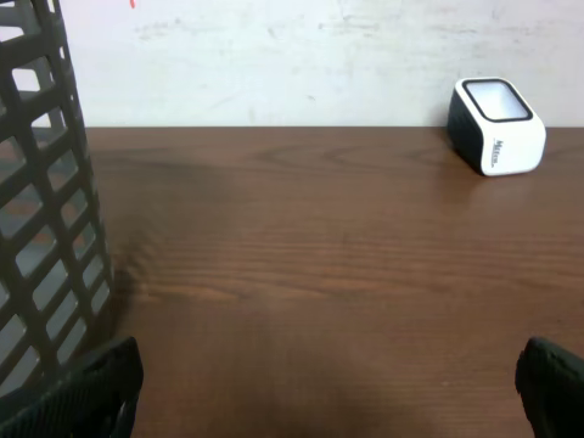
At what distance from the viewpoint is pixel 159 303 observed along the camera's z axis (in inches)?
12.47

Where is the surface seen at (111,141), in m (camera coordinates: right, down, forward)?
(-0.241, -0.104, 0.552)

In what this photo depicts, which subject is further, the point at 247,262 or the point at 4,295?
the point at 247,262

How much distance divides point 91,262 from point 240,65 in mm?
385

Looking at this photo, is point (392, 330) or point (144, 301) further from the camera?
point (144, 301)

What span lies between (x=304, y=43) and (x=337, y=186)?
216 mm

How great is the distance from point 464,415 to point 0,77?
0.953 ft

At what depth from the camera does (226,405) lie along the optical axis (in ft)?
0.812

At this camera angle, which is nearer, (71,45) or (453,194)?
(453,194)

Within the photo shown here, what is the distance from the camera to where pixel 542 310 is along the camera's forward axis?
0.297 m

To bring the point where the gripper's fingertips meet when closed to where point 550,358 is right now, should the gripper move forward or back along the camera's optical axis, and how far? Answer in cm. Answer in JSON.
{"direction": "back", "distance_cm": 1.7}

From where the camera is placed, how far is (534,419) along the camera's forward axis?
0.274 ft

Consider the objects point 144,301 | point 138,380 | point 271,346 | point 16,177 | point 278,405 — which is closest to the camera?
point 138,380

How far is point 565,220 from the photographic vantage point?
39.4 centimetres

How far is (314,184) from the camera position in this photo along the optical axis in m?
0.456

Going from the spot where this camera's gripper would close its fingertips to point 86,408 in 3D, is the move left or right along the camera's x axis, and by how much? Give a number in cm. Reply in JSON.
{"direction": "left", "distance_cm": 4.7}

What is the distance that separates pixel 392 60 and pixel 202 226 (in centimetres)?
35.2

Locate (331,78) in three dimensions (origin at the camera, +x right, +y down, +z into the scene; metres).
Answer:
(0.057, -0.198, 0.554)

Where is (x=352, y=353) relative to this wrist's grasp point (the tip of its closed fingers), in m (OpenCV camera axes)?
(0.035, 0.060, 0.179)

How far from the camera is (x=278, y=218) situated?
0.404m

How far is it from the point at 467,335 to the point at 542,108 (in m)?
0.461

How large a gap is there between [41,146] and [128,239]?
0.204m

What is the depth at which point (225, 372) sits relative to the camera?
26.6 cm

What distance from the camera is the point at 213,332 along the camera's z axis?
0.292m

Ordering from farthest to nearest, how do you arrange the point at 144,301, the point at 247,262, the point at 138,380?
the point at 247,262 > the point at 144,301 > the point at 138,380

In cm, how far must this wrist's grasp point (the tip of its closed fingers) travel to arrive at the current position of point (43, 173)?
16.2

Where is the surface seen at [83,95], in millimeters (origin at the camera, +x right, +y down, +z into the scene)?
(-291, -173, 577)
